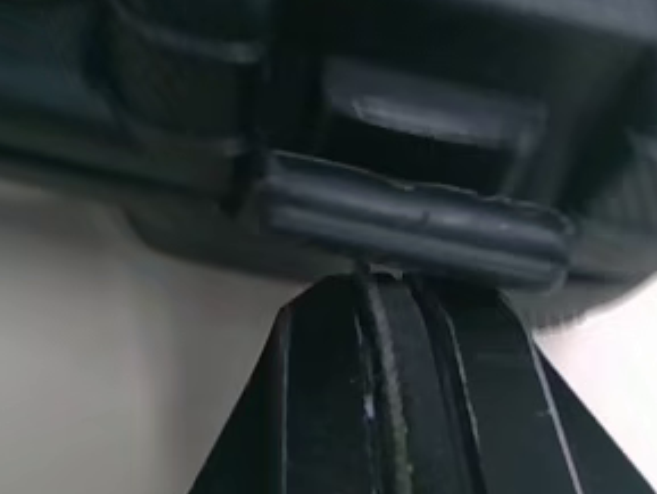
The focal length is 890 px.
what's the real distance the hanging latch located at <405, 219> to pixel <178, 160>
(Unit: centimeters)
The distance is about 2.0 centimeters.
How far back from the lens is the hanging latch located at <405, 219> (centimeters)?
Roughly 7.4 centimeters.
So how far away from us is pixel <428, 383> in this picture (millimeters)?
Roughly 67 millimeters.
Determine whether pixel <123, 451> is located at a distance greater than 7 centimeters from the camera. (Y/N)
Y
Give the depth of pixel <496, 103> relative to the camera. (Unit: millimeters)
About 68 millimeters from the camera.
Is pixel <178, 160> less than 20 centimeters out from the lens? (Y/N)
Y
